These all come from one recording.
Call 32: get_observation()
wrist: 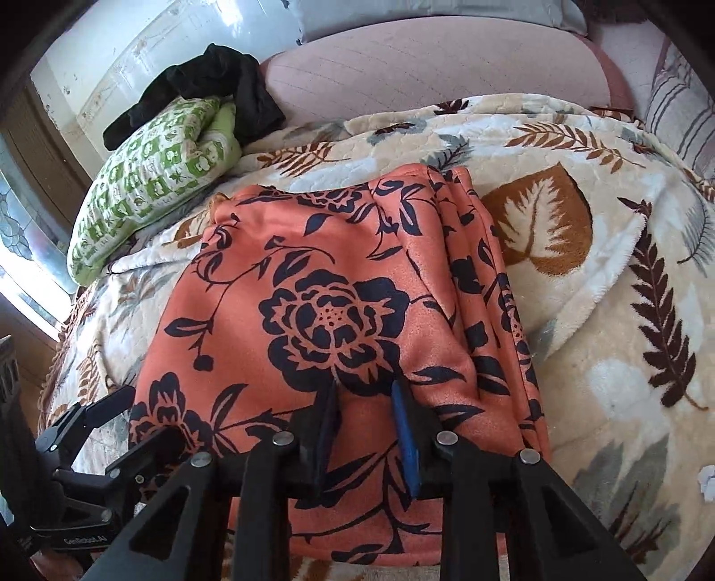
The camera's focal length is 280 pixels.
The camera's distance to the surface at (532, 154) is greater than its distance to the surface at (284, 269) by 3.0 in.
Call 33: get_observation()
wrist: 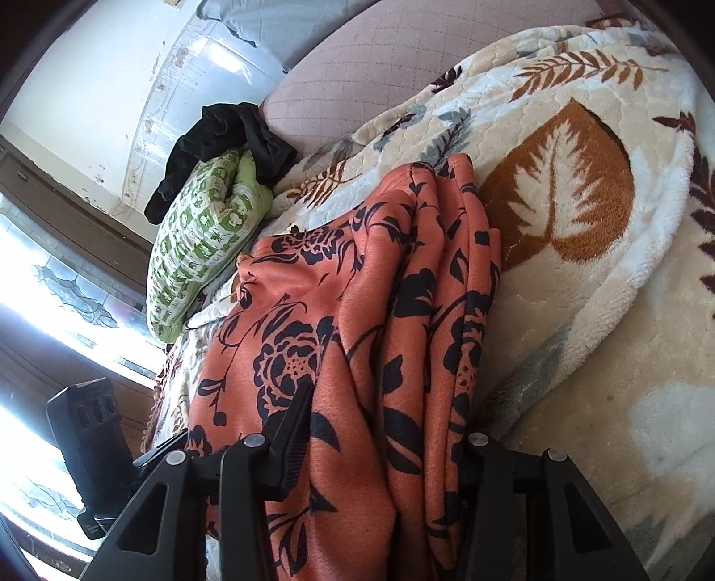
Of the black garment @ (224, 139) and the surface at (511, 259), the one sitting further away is the black garment @ (224, 139).
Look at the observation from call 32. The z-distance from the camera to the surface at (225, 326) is 5.5 in.
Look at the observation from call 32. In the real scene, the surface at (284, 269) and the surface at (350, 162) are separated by 8.1 in, point to point.
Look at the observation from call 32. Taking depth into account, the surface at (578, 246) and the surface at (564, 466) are 6.4 in apart.
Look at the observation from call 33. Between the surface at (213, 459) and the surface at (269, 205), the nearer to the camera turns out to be the surface at (213, 459).
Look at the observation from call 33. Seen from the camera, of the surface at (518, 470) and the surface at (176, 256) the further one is the surface at (176, 256).
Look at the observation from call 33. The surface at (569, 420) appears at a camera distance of 3.1 in.
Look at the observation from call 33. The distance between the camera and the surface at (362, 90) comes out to 12.1 in.
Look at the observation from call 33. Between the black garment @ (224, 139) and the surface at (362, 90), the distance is 12.5 in.
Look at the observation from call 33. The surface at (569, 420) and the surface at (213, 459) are 5.1 in apart.
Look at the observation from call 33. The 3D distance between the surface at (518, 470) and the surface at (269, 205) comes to 20.4 in.
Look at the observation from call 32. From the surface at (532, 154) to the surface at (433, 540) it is 13.9 in.
